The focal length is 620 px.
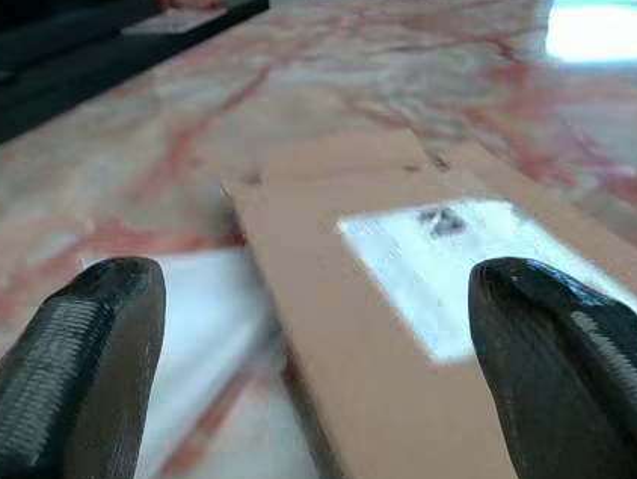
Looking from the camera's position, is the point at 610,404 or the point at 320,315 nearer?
the point at 610,404

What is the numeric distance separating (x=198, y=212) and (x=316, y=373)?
0.172 metres

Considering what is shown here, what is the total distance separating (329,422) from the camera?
19.5 centimetres

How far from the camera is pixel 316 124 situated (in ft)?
1.544

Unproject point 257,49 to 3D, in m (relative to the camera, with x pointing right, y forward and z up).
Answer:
(-0.072, 0.703, 0.220)

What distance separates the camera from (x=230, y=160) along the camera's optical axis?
42.2 cm

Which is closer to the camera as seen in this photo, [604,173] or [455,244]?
[455,244]

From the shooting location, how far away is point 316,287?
0.257 metres

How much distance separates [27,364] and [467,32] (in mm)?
702

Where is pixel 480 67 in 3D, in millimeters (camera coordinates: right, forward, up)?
(146, 566, 156)

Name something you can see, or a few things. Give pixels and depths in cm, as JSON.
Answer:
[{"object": "white paper scrap", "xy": [195, 324], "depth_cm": 25.9}]

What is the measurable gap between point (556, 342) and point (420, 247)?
207mm

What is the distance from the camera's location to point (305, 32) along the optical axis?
29.89 inches

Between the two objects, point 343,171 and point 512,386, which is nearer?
point 512,386

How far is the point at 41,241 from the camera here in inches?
13.55

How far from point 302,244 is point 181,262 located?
63 mm

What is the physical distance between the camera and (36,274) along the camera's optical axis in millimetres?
313

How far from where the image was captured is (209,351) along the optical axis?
24.4 cm
